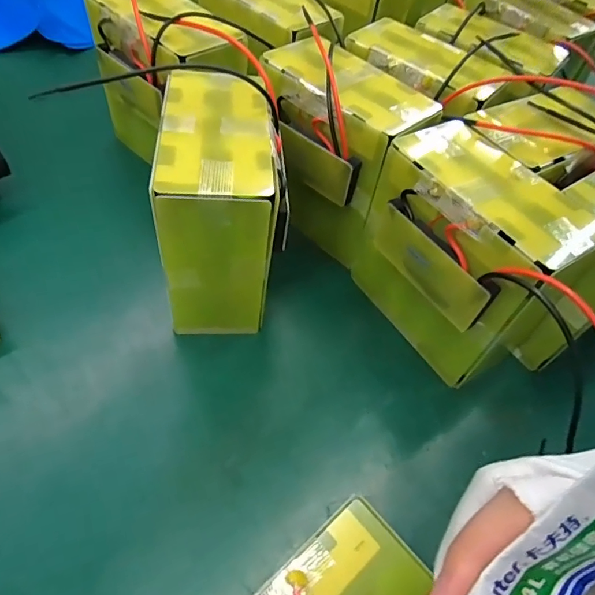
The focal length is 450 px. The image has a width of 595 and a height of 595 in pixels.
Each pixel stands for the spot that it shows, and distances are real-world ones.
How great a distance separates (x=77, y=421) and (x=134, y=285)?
0.129 meters

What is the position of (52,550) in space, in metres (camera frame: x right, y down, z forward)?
(-0.143, 0.148, 0.265)

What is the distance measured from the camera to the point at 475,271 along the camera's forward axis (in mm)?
292

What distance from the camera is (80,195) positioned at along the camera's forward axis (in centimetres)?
45.7

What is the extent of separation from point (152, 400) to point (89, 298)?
0.369 ft

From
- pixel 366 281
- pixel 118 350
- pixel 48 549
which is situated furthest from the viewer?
pixel 366 281

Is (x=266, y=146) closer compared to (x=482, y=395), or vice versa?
(x=266, y=146)

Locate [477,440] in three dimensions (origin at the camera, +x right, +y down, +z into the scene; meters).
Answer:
(0.134, 0.107, 0.338)

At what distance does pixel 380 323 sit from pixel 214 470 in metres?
0.184

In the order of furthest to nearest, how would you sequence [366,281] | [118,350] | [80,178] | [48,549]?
[80,178]
[366,281]
[118,350]
[48,549]

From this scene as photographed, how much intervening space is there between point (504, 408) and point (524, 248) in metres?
0.153

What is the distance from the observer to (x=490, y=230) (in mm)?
272

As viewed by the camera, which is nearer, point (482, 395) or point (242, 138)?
point (242, 138)

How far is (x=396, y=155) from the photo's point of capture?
0.314m

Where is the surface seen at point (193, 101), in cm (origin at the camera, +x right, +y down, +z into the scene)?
(-7.2, -13.6, 31.5)

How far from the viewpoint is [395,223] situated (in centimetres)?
32.2

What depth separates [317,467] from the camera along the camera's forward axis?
0.312 m

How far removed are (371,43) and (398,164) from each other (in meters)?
0.162

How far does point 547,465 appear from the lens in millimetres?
162

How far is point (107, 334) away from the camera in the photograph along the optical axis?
0.366 metres

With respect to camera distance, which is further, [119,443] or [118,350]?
[118,350]

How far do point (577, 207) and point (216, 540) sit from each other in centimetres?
31.3

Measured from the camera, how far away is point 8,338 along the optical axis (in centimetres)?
34.8
